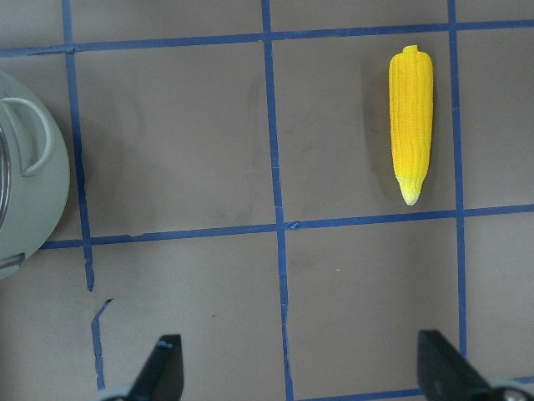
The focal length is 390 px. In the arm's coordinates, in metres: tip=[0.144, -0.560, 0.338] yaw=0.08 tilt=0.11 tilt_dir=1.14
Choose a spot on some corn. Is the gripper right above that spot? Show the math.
Corn: pixel (410, 67)
Going straight down, the gripper lands at: (266, 245)
Error right in the image ≈ 0.168 m
Error up in the image ≈ 0.206 m
Image right, in the arm's axes = (cos(yaw), sin(yaw)) = (cos(0.08), sin(0.08)) = (0.997, 0.080)
Image up, in the arm's axes = (-sin(yaw), cos(yaw)) = (-0.080, 0.997)
Move = error right * image right + error up * image up = 0.168 * (0.997, 0.080) + 0.206 * (-0.080, 0.997) = (0.151, 0.219) m
New position = tip + move = (0.144, -0.560) + (0.151, 0.219) = (0.295, -0.341) m
Length of the move = sqrt(0.151^2 + 0.219^2) = 0.266 m
Lined up (within 0.02 m)? 0.266 >= 0.02, so no
